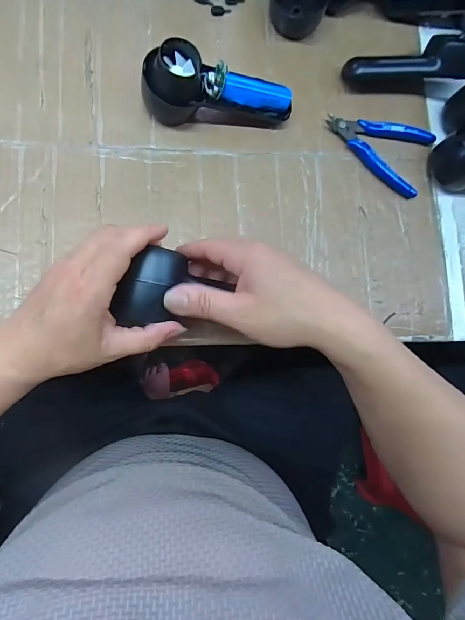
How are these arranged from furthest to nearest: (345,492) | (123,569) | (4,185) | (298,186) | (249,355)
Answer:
(345,492), (249,355), (298,186), (4,185), (123,569)

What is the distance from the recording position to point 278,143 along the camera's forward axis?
1.209ft

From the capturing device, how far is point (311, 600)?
239 mm

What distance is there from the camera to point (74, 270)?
0.238 metres

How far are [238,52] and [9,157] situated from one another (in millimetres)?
265

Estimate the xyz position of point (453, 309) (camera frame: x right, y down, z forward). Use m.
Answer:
(0.236, -0.001, 0.387)

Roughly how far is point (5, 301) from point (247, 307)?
0.220m

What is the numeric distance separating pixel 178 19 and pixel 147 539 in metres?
0.491

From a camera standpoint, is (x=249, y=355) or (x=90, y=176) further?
(x=249, y=355)

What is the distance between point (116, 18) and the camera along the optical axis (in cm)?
34.5

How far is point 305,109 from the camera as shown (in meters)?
0.374

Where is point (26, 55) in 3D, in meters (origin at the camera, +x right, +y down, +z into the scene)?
(-0.206, -0.254, 0.324)

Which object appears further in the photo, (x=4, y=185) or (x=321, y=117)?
(x=321, y=117)

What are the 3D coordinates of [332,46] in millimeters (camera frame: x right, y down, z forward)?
(113, -301, 394)

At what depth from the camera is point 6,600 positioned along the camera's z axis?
0.203 meters

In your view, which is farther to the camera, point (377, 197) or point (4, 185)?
point (377, 197)

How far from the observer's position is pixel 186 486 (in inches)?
11.37

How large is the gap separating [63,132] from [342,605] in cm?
45.0

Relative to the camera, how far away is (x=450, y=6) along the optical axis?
0.410 metres

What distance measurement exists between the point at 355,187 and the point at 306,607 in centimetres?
36.6

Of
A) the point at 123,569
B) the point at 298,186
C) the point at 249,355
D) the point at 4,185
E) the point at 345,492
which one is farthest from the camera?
the point at 345,492

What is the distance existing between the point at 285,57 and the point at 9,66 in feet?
0.942

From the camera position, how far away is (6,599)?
204 millimetres
